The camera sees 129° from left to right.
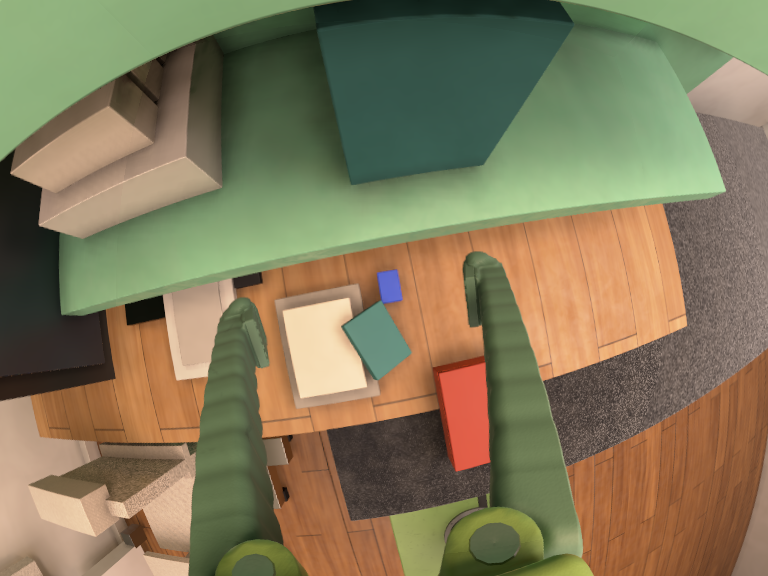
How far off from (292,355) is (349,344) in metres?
0.11

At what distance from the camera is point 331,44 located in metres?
0.15

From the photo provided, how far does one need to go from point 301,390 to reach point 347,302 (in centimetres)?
18.8

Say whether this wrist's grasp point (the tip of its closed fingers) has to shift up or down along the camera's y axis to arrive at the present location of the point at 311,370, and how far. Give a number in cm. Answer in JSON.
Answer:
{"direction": "down", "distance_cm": 14.4}

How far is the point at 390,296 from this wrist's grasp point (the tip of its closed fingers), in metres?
0.41

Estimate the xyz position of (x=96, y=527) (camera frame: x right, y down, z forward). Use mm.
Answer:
(-583, 486, 390)

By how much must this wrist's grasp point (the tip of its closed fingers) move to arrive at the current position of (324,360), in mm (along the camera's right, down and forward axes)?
(-95, 125, 382)

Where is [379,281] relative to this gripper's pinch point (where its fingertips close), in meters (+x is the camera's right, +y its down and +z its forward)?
(0.007, -0.022, 0.412)

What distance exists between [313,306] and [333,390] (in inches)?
6.33

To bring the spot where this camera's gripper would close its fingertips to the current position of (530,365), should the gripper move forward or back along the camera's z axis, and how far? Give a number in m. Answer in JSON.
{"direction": "back", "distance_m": 0.130}

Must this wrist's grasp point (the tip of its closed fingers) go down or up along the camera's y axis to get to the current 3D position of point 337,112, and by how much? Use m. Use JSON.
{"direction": "up", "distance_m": 0.130}

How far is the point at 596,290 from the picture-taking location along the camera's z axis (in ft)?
2.22

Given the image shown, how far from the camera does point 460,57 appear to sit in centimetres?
17.1

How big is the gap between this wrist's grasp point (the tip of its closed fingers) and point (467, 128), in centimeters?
17.3

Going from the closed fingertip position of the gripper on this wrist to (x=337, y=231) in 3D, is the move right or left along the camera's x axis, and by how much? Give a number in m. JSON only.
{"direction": "left", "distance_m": 0.034}

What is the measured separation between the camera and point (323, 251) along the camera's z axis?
1.204 ft

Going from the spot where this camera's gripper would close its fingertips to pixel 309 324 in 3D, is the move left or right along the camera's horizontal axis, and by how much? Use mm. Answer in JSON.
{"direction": "left", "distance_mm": 123}

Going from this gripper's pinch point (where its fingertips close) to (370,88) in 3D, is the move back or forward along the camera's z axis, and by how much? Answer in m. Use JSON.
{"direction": "back", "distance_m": 0.041}

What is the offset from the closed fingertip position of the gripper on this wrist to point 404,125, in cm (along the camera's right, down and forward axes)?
(3.1, -13.7, 1.4)

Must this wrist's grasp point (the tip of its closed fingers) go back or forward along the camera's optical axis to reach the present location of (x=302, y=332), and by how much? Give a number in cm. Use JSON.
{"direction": "forward", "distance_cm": 38.6}
